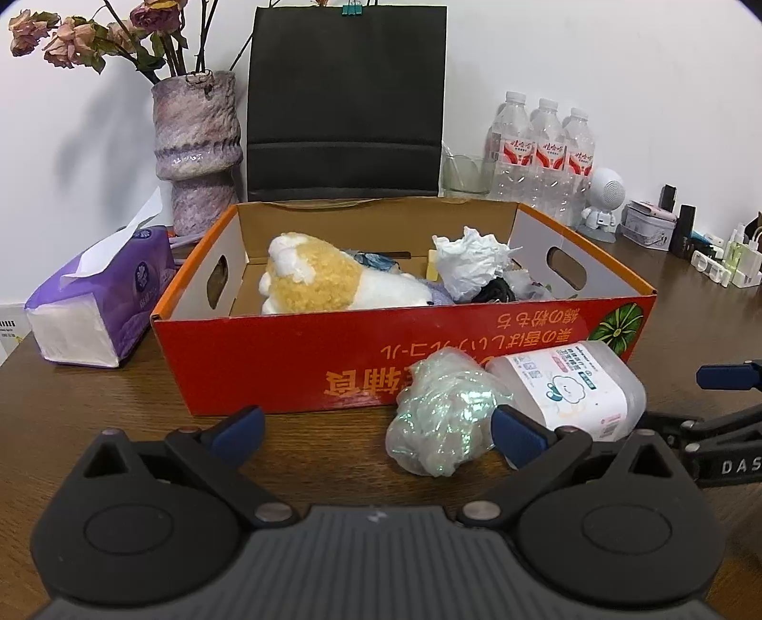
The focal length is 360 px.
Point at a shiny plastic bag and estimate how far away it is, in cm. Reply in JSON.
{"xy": [440, 427], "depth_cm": 14.1}
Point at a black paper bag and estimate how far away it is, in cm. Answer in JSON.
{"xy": [347, 95], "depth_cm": 38.2}
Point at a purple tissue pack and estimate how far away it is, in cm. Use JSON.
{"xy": [94, 319], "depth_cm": 19.4}
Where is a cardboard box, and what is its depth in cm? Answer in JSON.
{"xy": [231, 358], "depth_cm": 16.9}
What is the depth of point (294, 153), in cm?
41.2
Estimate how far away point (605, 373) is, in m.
0.17
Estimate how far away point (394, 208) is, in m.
0.37
